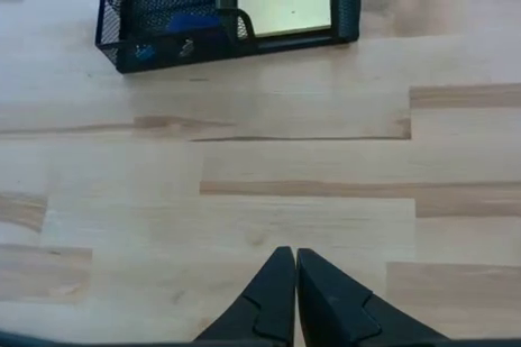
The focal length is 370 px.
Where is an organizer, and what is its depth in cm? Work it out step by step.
Position in the image: (155, 34)
Edge pixels: (96, 36), (357, 36)
Size in pixels = 357 − 96 = 261 px
True size ≈ 21.2 cm
Distance from the camera = focal length × true size ÷ size in pixels = 370 × 21.2 ÷ 261 = 30.1 cm
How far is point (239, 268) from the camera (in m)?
0.26
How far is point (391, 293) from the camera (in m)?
0.24
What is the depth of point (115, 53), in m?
0.31
